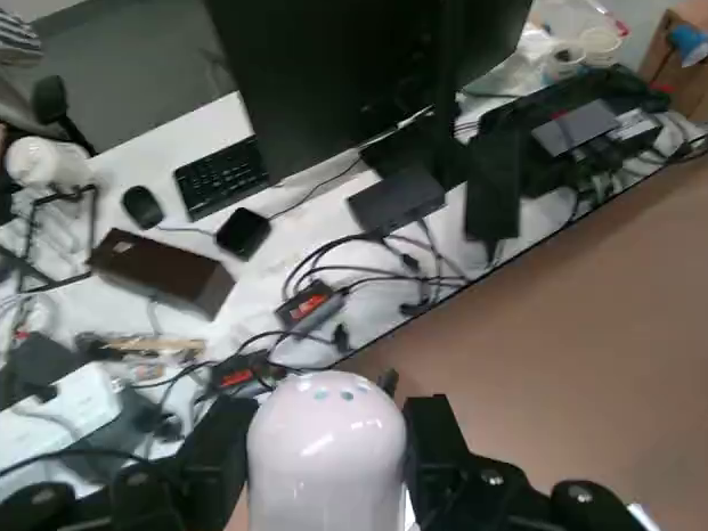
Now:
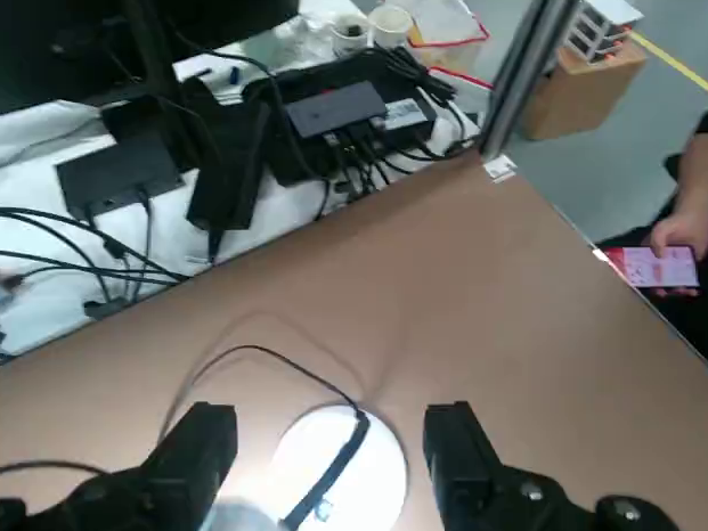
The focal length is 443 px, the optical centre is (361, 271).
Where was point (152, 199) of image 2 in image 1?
[425, 219]
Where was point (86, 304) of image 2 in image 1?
[401, 306]
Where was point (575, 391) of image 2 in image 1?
out of view
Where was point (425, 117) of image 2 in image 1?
[653, 125]
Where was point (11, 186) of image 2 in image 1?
[311, 218]
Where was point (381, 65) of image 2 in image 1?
[602, 83]
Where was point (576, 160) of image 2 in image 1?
out of view
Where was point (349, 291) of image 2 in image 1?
[619, 283]
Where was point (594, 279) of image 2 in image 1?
out of view
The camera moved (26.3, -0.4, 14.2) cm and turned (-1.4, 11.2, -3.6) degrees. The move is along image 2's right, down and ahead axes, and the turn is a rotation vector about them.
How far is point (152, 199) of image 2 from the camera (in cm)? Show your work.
Match in image 1: (425, 219)
Lens distortion: small
With the camera's turn undone = (425, 219) rotated by (1.4, -11.2, 3.6) degrees = (342, 210)
Parallax in x = 342 - 152 = 190 px
Pixels from centre = 342 - 361 = -19 px
Depth = (focal length · move right - pixels from centre · move ahead) / parallax = (443 · 26.3 - (-19) · 14.2) / 190 = (11650.9 - (-269.8)) / 190 = 11920.7 / 190 = 62.7 cm
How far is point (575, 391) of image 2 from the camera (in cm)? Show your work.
Match in image 1: out of view, so can't triangulate
Depth by eye ≈ 52.4 cm
